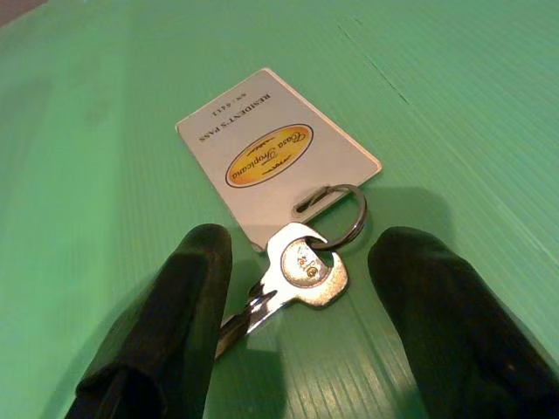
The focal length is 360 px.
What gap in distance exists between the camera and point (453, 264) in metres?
0.074

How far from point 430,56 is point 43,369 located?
201 mm

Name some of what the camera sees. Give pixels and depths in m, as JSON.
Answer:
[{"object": "silver key", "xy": [297, 271], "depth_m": 0.110}, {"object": "grey pass card", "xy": [270, 154], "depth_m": 0.143}]

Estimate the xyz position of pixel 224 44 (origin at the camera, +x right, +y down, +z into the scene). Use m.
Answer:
(-0.034, -0.097, 0.207)

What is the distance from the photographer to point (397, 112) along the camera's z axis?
14.2 centimetres

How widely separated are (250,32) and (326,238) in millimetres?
147

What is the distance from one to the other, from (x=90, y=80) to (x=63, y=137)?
48 millimetres

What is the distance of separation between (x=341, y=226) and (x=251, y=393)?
0.190 ft

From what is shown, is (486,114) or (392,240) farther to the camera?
(486,114)

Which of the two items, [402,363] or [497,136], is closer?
[402,363]

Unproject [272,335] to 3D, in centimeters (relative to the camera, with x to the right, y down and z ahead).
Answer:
(-0.3, 3.8, 10.8)

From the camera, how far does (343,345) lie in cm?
10.1

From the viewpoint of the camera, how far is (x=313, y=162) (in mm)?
132

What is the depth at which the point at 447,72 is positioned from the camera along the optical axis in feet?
0.476

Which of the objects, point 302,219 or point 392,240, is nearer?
point 392,240

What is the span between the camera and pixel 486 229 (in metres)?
0.110

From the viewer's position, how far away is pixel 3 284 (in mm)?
164

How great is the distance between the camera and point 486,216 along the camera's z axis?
111 millimetres
